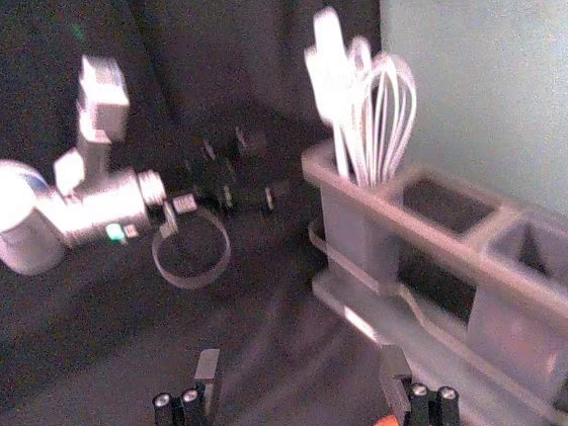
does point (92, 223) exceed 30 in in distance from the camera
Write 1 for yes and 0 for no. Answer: 0
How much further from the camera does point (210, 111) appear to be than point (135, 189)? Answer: 19.1 in.
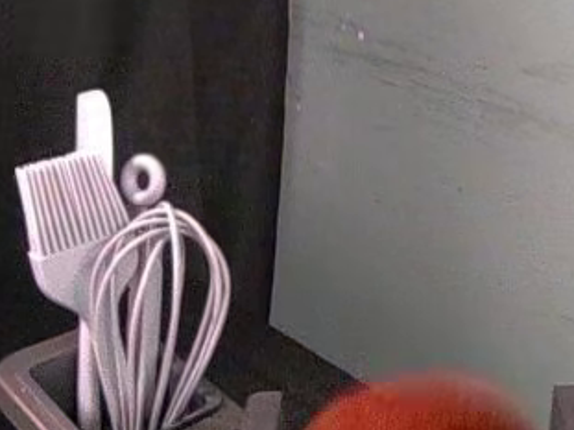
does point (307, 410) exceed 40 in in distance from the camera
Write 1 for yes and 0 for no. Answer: 0
